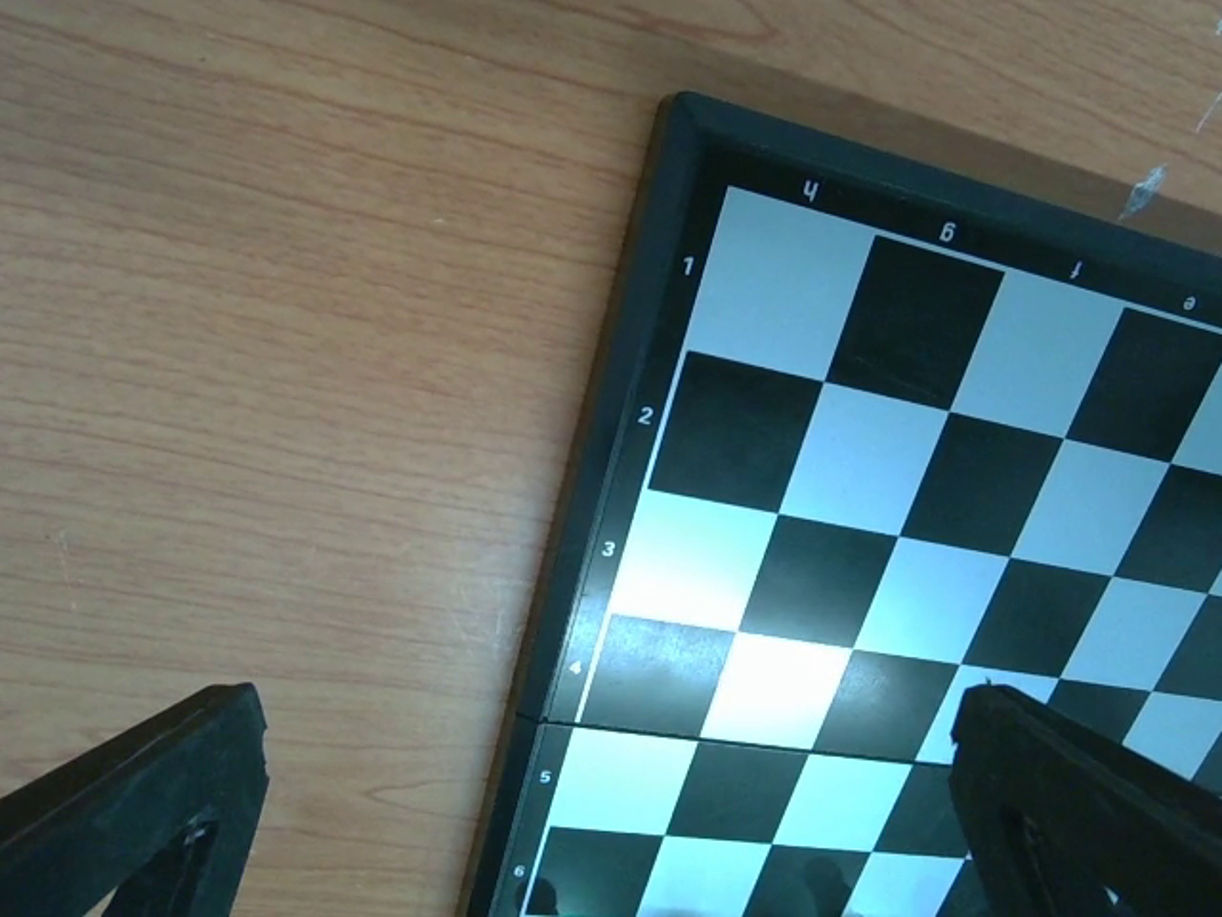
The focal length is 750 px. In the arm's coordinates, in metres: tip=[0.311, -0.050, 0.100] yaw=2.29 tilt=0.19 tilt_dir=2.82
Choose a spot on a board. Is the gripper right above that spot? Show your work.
Board: at (898, 467)
Going straight down, the gripper lands at: (549, 491)
Gap right in the picture ≈ 0.078 m
Gap up in the picture ≈ 0.007 m
Picture right, in the arm's axes = (cos(yaw), sin(yaw)) = (cos(2.29), sin(2.29)) = (-0.659, 0.752)
Picture up, in the arm's axes = (-sin(yaw), cos(yaw)) = (-0.752, -0.659)
Move = gap right × picture right + gap up × picture up = 0.078 × (-0.659, 0.752) + 0.007 × (-0.752, -0.659) = (-0.057, 0.054) m
Goal = tip + move = (0.311, -0.050) + (-0.057, 0.054) = (0.254, 0.004) m
Distance to move = √((-0.057)² + 0.054²) = 0.079 m
Lined up (within 0.02 m)? 0.079 ≥ 0.02, so no
